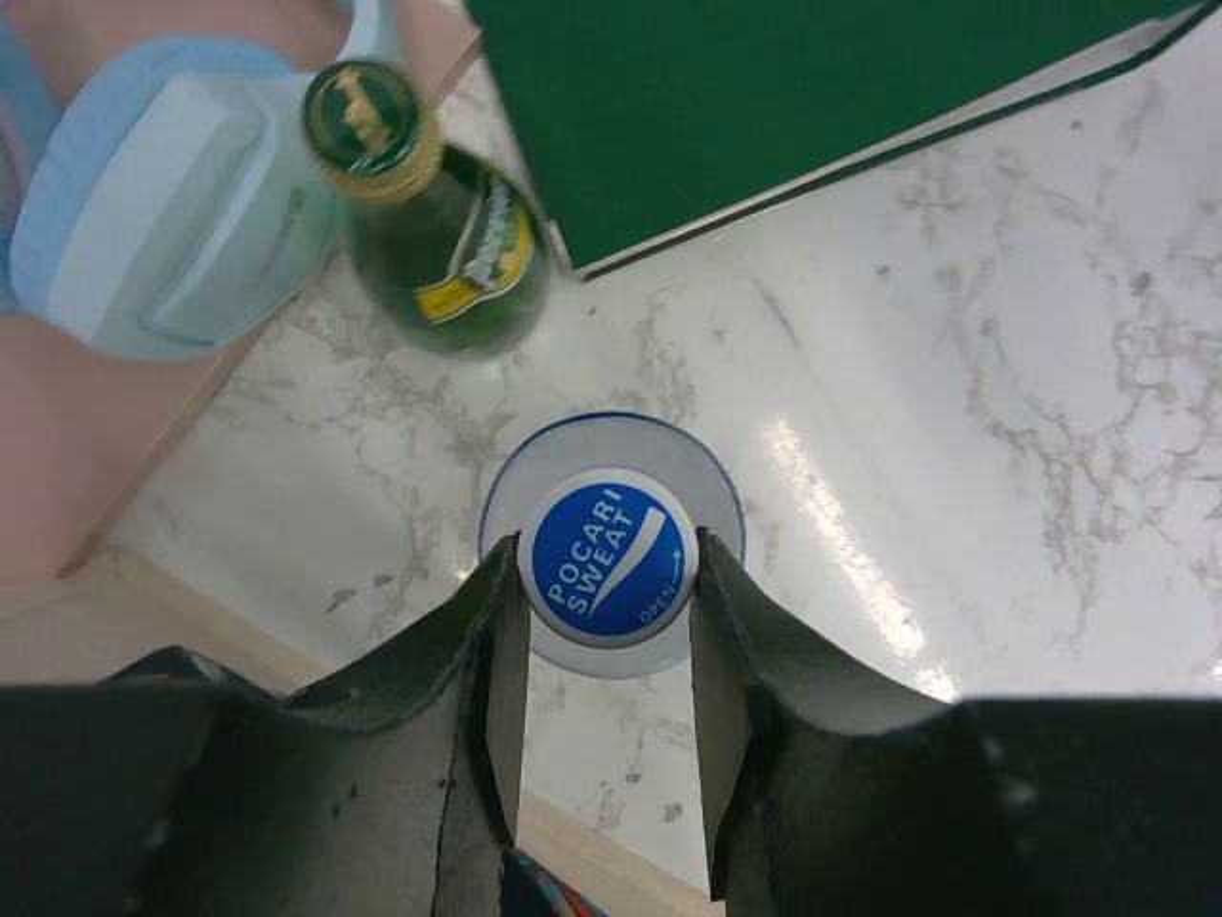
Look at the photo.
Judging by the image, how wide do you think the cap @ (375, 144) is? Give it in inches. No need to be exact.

1 in or so.

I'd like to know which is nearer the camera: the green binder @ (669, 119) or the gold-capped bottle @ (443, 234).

The gold-capped bottle sits closer.

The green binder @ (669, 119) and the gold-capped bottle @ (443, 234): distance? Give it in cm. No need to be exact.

Best guess: 16 cm.

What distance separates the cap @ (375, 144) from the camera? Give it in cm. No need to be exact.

It's about 15 cm away.

